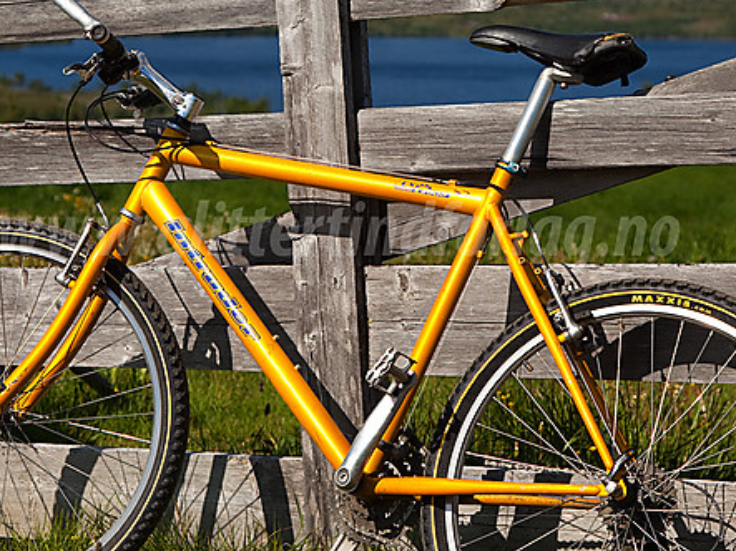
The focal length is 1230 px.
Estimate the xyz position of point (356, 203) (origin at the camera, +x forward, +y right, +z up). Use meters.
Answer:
(4.12, -0.04, 0.24)

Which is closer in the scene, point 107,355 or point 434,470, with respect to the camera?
point 434,470

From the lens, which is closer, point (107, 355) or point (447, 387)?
point (107, 355)

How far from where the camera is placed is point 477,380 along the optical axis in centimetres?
362

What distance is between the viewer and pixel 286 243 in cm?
436

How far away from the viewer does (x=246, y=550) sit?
424 centimetres

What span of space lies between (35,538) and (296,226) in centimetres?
139

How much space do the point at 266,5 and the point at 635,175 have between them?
4.35 feet

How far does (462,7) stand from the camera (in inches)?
154

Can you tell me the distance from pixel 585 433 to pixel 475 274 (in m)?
0.97

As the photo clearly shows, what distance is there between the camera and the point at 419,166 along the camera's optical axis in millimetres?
4036

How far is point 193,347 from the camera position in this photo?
4.40m

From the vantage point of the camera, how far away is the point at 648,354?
3.87 m

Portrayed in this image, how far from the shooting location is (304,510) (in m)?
4.31

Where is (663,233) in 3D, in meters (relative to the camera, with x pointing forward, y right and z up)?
(10.94, 2.58, 0.38)

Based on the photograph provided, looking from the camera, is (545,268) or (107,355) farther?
(107,355)

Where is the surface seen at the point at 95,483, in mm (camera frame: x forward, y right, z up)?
(4506, -1001, -766)

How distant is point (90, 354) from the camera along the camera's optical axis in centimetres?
443

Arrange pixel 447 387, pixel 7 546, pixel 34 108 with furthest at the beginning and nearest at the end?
pixel 34 108 > pixel 447 387 > pixel 7 546

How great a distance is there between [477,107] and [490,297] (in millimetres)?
628

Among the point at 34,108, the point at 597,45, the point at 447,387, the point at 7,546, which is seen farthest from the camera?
the point at 34,108

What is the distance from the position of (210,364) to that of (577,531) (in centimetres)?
137

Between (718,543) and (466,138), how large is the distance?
1.49 metres
